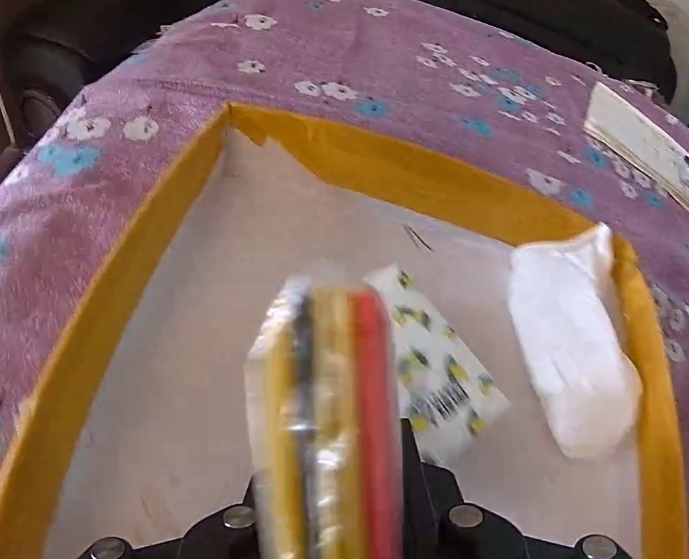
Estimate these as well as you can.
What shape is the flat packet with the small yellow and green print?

It is rectangular.

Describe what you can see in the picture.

A blurry, plastic-wrapped pack with yellow, dark and red stripes is in front of my gripper, above a shallow white tray with a yellow-orange rim that holds a printed packet and a soft white item, all on a purple floral cloth.

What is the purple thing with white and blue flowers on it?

It is a floral cloth spread out under the tray.

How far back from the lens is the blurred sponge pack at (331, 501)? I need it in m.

0.064

